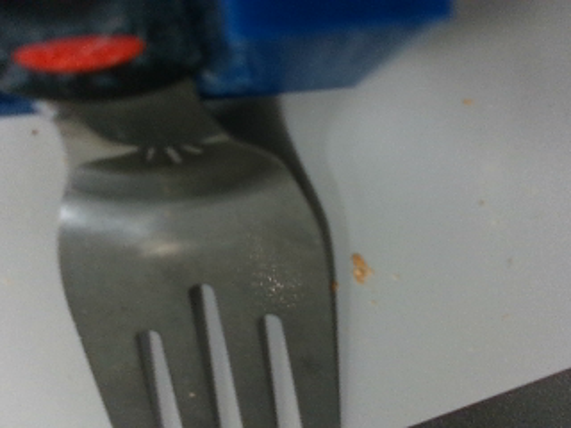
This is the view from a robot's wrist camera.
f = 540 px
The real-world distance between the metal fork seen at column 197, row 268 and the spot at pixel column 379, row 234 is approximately 3.0 centimetres.
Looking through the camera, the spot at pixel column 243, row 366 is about 9.4 centimetres away.
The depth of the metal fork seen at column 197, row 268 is 8.3 centimetres.
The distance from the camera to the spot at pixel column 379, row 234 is 9.1 centimetres.
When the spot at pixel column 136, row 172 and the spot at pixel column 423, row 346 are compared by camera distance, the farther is the spot at pixel column 423, row 346.
